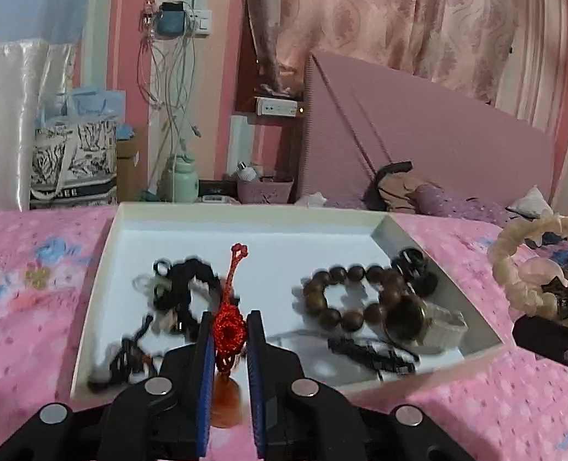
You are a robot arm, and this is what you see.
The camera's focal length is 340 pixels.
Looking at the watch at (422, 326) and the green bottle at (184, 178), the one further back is the green bottle.
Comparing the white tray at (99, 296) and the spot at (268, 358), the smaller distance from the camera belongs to the spot at (268, 358).
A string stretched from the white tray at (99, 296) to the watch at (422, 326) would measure 253mm.
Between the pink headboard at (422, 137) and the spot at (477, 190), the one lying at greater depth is the spot at (477, 190).
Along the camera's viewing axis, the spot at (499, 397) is 223mm out.
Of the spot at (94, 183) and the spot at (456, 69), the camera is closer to the spot at (94, 183).
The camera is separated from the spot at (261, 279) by 315mm.
